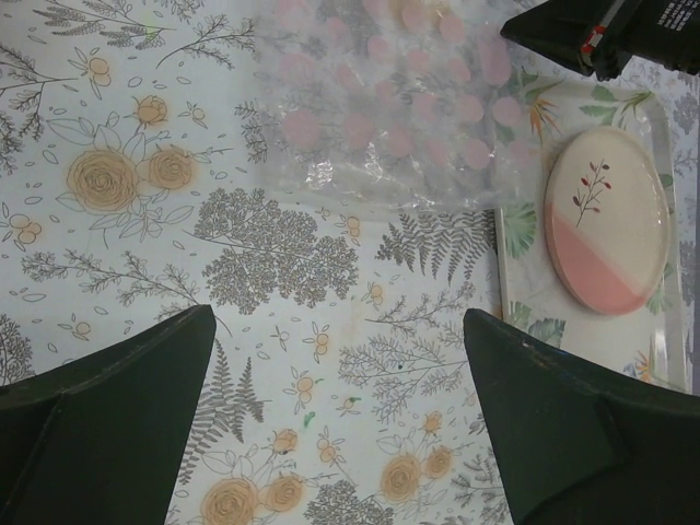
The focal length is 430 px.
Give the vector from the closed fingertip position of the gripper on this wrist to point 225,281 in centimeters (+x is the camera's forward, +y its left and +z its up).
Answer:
(15.3, 8.0, 0.7)

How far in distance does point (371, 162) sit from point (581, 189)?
252mm

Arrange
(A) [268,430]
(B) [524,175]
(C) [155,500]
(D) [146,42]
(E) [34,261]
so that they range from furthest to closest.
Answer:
(B) [524,175], (A) [268,430], (D) [146,42], (E) [34,261], (C) [155,500]

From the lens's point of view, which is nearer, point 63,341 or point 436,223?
point 63,341

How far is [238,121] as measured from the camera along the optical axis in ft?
1.006

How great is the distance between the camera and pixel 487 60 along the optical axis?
0.416 meters

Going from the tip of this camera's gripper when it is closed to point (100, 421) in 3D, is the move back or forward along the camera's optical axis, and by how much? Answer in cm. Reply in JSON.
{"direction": "back", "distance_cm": 6.8}

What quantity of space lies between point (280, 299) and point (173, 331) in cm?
20.5

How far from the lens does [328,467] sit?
0.338 m

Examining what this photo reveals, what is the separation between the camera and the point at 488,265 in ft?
1.362

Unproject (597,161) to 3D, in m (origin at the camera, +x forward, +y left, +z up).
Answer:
(0.469, -0.283, 0.116)

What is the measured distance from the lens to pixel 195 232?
0.293 meters

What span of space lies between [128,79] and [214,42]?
6.6 cm

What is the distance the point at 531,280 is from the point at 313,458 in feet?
0.891

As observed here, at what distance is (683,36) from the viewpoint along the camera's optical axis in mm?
302

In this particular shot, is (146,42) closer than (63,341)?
No

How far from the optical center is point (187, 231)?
29.1cm

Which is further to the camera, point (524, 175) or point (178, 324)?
point (524, 175)

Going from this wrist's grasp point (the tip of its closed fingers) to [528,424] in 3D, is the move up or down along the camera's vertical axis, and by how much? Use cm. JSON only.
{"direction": "down", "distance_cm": 1.9}

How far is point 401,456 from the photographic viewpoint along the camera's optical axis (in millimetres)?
369

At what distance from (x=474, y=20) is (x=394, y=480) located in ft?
1.413

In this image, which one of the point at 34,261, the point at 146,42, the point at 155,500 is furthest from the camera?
the point at 146,42

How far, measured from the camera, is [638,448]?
0.062 metres

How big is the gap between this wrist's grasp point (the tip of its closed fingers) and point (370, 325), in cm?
21.0

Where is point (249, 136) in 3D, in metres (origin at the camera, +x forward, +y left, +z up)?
(0.311, 0.066, 0.094)

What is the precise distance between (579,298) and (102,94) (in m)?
0.460

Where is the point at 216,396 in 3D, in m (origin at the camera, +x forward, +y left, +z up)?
(0.299, 0.088, -0.091)
